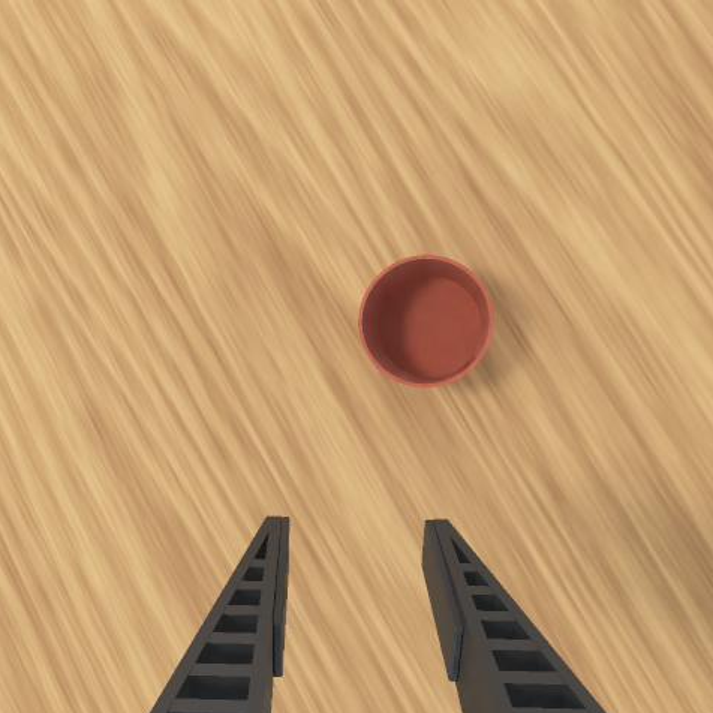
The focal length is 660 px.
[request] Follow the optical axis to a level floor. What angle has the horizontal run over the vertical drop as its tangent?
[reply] Around 9°.
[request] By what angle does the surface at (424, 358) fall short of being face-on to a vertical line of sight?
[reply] Around 0°.
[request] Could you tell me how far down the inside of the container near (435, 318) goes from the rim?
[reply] Around 3.3 centimeters.
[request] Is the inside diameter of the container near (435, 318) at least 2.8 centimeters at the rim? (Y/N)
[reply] Y.
